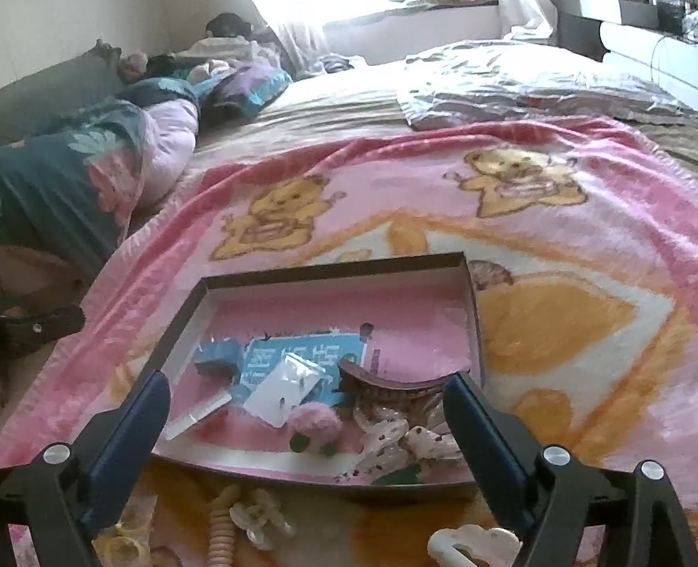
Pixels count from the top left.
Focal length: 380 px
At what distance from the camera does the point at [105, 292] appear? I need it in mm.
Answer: 516
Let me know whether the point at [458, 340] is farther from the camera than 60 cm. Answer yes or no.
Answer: no
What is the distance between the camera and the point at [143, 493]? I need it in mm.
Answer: 258
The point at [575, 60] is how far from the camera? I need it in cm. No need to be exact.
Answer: 102
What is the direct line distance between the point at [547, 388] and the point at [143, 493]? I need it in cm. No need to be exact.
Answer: 35
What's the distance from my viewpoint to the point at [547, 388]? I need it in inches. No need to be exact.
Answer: 10
